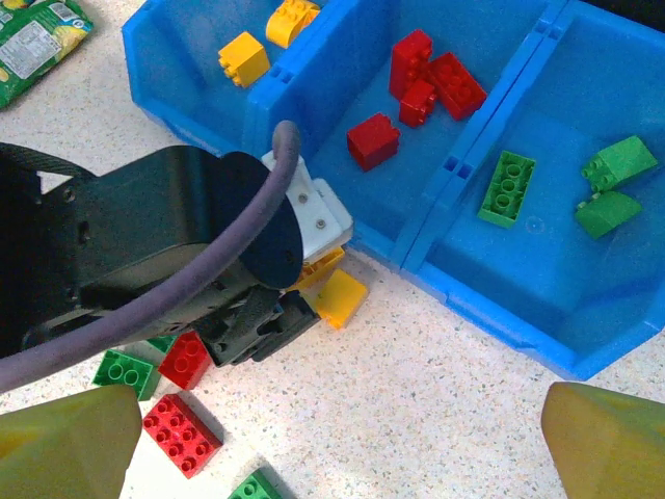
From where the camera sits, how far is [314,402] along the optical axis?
1.145 ft

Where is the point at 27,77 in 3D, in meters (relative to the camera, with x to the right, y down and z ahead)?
(-0.354, -0.203, 0.465)

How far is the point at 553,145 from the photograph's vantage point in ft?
1.280

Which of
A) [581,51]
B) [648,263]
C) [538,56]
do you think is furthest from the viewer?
[581,51]

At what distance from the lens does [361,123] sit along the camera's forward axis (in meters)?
0.381

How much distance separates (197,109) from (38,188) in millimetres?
313

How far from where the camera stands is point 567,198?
1.228ft

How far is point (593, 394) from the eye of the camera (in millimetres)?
81

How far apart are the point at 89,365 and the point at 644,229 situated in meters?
0.489

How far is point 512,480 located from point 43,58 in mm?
644

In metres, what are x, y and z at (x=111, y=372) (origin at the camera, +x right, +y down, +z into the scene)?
(-0.194, 0.104, 0.352)

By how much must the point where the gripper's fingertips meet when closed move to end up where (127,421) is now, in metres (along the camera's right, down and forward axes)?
(-0.047, 0.002, -0.004)

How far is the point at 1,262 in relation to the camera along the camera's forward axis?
0.150m

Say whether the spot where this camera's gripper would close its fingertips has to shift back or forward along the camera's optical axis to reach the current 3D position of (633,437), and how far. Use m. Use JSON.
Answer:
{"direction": "back", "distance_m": 0.027}

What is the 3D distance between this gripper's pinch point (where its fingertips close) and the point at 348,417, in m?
0.271

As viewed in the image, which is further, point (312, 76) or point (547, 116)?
point (547, 116)

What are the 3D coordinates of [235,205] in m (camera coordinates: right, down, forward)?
(-0.035, -0.017, 0.146)

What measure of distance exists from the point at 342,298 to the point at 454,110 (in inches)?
8.53

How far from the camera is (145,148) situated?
44.2cm

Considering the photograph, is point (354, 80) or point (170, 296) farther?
point (354, 80)

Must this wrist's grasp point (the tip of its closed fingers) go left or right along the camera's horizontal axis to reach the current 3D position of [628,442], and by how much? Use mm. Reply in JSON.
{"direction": "right", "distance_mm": 48}

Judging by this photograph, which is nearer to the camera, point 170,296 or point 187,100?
point 170,296

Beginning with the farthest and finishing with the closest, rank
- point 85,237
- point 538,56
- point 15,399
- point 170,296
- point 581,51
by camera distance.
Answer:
point 15,399 > point 581,51 > point 538,56 > point 85,237 > point 170,296

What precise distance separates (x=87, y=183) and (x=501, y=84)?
0.274m

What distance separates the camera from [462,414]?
1.099 feet

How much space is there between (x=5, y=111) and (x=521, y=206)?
0.578m

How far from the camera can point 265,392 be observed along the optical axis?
355mm
